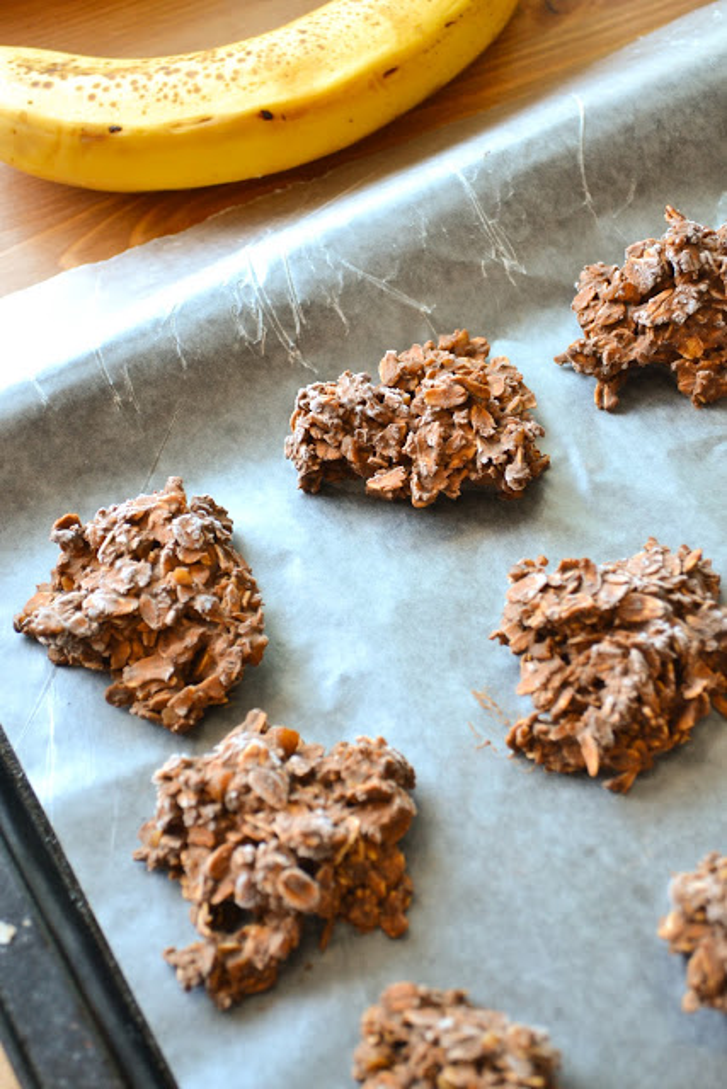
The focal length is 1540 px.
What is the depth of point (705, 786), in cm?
34.4
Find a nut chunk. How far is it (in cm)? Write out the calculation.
Position in the image: (278, 848)
Edge pixels: (166, 953), (400, 756)
Size in pixels = sqrt((400 - 166)^2 + (953 - 756)^2) = 306 px
True size: about 6.6 cm
Distance = focal length * true size / size in pixels = 1540 * 6.6 / 306 = 33.2 cm
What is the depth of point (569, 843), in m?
0.339
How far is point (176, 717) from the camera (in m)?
0.360
